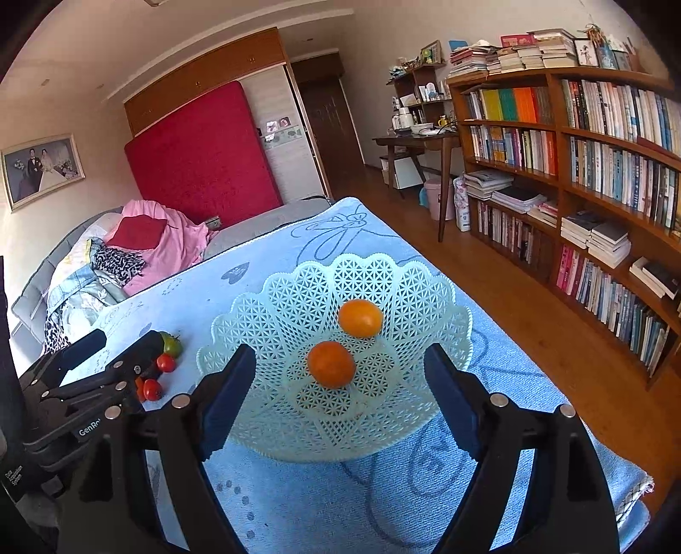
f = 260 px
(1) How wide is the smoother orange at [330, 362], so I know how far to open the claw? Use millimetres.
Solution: 33 millimetres
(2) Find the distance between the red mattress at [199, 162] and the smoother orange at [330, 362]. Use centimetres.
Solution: 332.8 centimetres
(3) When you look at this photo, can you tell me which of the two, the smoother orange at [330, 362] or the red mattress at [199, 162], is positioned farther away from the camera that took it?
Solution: the red mattress
